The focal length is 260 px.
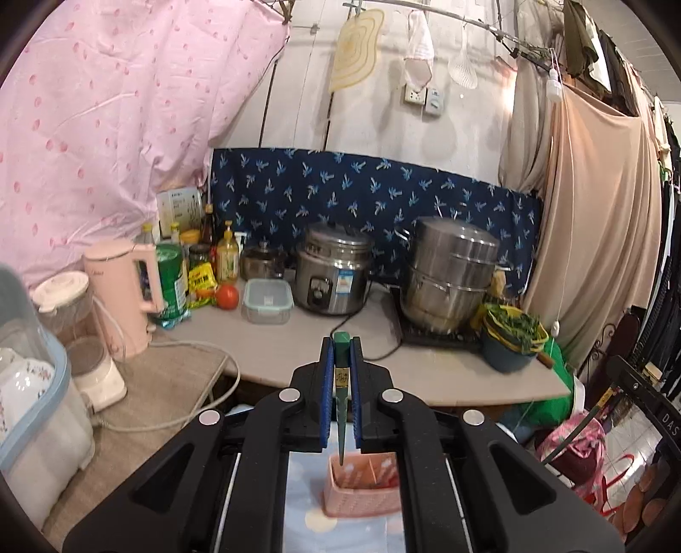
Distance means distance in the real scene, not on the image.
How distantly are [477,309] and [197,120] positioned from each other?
1.132m

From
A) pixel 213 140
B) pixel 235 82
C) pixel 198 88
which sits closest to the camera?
pixel 198 88

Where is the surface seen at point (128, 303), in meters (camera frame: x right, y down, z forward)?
(-0.451, 0.059, 0.418)

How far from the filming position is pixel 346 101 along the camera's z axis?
3.015ft

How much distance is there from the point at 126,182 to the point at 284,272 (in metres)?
0.691

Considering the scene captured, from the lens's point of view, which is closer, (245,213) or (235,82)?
(235,82)

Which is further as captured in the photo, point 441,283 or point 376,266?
point 376,266

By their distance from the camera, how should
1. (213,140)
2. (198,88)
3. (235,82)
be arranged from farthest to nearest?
(213,140)
(235,82)
(198,88)

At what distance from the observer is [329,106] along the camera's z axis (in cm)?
92.9

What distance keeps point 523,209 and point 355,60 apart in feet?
2.915

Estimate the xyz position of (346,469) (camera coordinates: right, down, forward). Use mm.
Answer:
(8, 283, 306)

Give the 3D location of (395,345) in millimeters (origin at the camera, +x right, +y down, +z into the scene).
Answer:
(160, 205, 746)

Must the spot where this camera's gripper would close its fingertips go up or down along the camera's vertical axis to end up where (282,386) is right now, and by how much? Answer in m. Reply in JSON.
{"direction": "down", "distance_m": 0.212}

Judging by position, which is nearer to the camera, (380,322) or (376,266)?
(380,322)

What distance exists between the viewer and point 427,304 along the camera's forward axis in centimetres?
71.6

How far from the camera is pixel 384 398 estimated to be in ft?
0.252

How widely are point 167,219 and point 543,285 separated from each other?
1.512 m

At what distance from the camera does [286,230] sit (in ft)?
3.460

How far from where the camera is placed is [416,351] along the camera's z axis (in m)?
0.729

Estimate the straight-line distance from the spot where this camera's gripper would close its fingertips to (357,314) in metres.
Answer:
0.755

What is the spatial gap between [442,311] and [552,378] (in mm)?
510

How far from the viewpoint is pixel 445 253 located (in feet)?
2.145

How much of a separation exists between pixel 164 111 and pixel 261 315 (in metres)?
0.726

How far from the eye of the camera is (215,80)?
2.105 feet

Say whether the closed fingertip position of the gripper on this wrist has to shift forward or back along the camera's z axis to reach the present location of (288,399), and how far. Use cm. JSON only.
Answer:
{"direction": "back", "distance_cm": 5.4}

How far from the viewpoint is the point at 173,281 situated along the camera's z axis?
1.905 ft

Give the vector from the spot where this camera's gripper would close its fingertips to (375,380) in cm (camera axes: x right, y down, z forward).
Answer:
(1.3, 0.4, -3.9)
